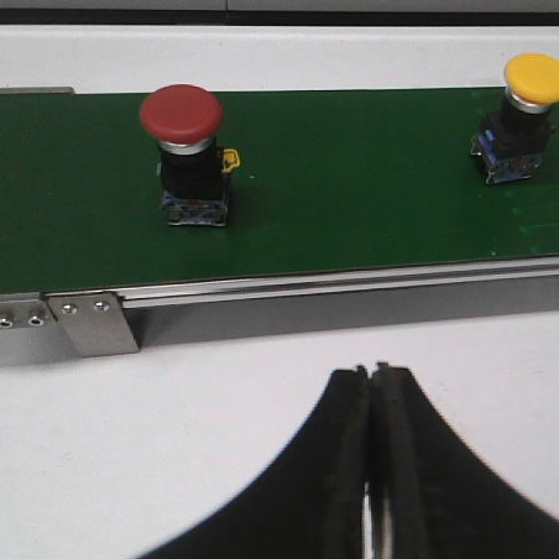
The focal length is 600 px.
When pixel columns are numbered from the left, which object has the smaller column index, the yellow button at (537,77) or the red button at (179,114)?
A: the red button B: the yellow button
A: the red button
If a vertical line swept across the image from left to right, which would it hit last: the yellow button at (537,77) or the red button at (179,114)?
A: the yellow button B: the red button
A: the yellow button
